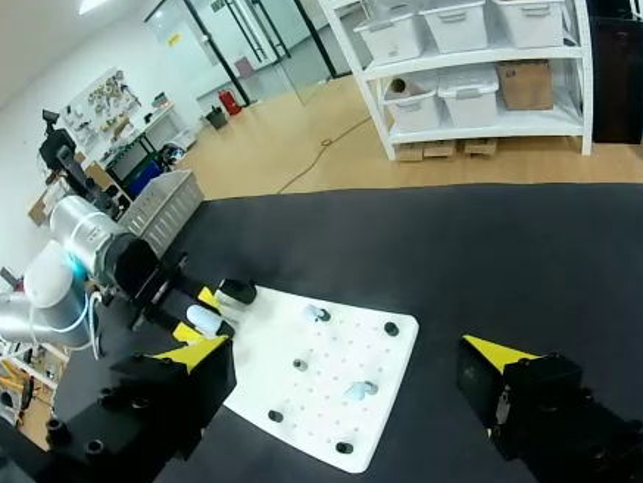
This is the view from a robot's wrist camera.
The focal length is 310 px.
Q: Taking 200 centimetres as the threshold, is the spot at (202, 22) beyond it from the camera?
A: Yes.
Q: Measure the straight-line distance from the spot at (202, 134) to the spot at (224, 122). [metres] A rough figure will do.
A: 0.52 metres.
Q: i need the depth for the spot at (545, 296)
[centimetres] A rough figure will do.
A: 23 centimetres.
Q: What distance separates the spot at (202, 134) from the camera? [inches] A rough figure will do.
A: 177 inches.
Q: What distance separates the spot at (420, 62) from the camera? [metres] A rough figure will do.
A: 1.22 metres.
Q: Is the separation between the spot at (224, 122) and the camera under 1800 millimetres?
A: No.
